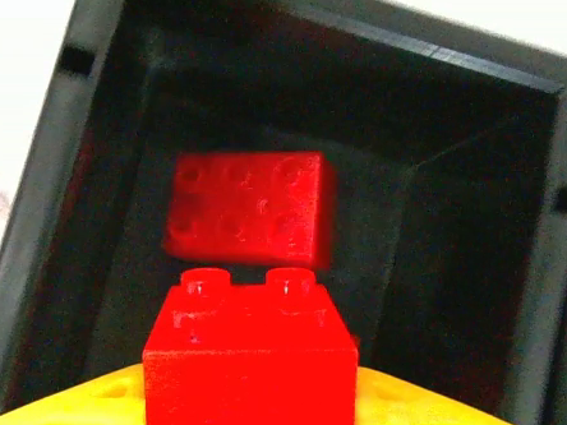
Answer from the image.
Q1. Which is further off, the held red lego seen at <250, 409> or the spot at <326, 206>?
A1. spot at <326, 206>

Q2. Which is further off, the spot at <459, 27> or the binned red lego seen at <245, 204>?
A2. binned red lego seen at <245, 204>

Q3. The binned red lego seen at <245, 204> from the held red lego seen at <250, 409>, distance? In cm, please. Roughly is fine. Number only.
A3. 9

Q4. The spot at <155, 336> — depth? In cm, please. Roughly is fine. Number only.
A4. 7

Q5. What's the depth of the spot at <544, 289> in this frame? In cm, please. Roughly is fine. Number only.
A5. 11

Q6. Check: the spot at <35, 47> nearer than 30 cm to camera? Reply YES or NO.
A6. YES.

